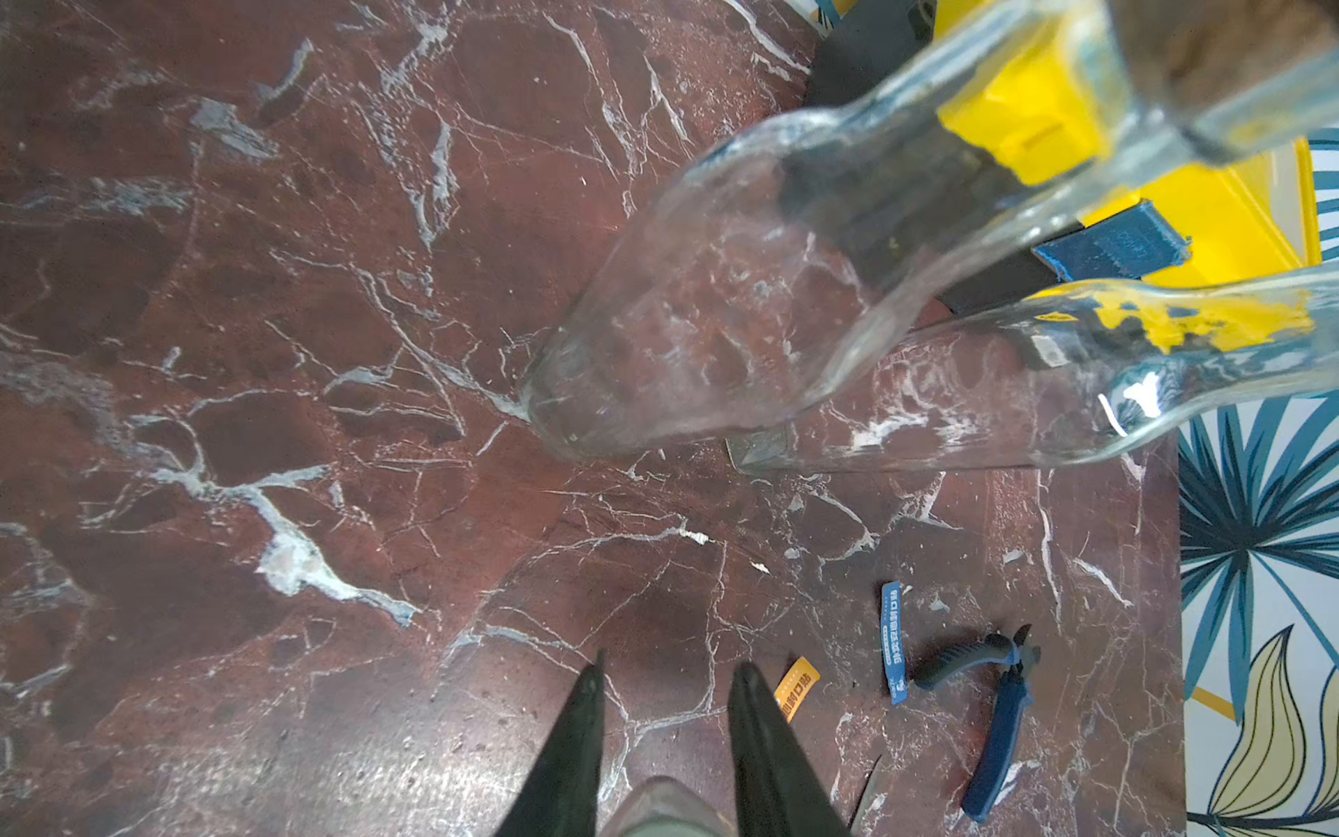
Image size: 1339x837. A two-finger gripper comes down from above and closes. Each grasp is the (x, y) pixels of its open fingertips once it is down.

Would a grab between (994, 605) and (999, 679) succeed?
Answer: No

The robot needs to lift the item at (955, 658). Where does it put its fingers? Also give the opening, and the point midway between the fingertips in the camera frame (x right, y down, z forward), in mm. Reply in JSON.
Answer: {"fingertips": [[958, 613], [964, 690]], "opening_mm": 56, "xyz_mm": [238, 178, 381]}

